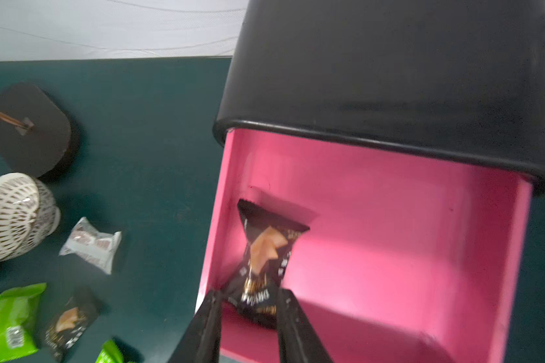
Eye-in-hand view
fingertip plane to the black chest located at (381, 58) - 4 inches
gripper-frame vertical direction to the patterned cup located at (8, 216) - Down
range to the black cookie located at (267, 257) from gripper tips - 3 inches
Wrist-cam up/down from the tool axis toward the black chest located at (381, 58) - Up
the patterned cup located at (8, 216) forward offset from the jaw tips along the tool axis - 8 inches
